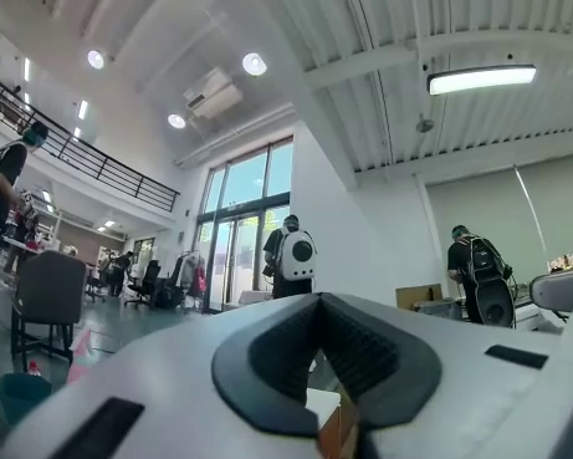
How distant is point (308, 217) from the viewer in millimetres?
3302

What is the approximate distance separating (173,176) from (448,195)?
26.067 ft

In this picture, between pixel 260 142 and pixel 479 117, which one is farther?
pixel 260 142

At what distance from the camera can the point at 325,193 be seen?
3236 millimetres

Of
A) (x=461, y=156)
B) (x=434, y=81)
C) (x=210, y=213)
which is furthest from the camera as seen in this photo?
(x=210, y=213)

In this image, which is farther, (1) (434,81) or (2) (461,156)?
(2) (461,156)

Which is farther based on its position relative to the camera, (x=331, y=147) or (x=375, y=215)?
(x=375, y=215)

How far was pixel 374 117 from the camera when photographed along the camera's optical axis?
5.761ft

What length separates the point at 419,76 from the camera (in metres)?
1.032

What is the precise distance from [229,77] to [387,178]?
4.436 m

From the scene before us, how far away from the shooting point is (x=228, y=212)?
16.587 ft

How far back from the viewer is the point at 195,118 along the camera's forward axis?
5.117 m

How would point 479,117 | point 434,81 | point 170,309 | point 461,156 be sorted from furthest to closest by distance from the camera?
point 170,309 → point 461,156 → point 479,117 → point 434,81

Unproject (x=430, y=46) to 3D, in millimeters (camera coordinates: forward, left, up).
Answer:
(772, -1092, 1419)

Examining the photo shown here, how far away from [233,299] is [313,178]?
127.86 inches

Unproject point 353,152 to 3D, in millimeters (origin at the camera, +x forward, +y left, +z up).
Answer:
(2404, -947, 1098)

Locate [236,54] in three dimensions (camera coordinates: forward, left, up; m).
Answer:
(3.552, 1.456, 4.368)

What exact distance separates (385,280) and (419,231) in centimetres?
84.2

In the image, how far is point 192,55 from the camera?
11.719 ft

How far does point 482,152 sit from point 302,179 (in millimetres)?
3245

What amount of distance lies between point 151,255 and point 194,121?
481.9 centimetres

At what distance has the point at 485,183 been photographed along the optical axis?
6.241 feet

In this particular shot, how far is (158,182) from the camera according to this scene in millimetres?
5827
